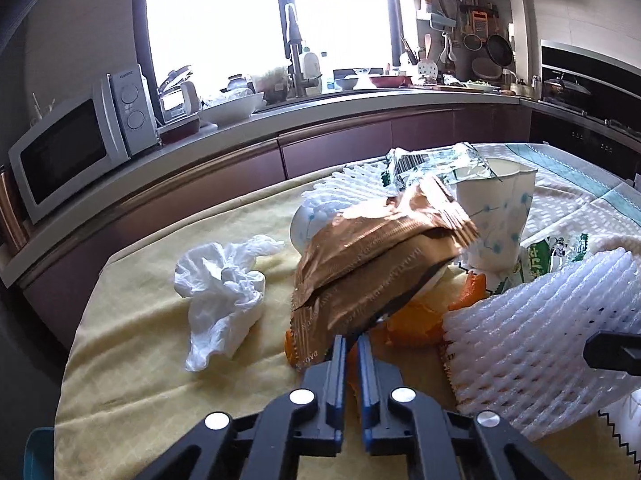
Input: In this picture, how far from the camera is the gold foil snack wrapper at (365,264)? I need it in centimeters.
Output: I'd estimate 12.9 centimeters.
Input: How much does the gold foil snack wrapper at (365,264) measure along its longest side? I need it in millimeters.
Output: About 104 millimeters.
